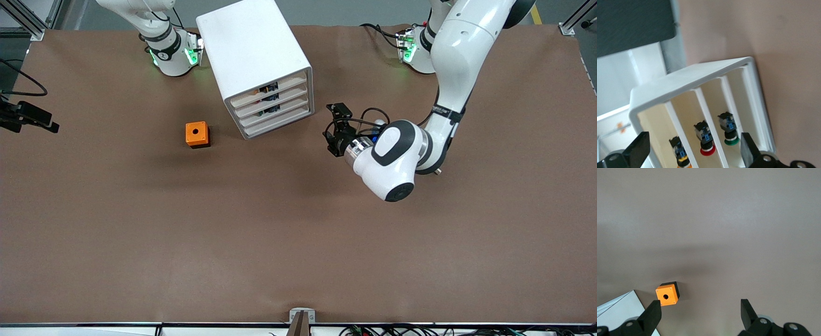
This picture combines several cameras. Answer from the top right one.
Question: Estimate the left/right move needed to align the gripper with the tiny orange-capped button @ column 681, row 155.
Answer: Something like 1.5 inches left.

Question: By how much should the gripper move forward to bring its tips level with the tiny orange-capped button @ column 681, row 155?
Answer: Roughly 6.0 inches.

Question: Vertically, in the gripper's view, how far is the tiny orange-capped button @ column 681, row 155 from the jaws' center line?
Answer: Target offset 4.2 inches down.

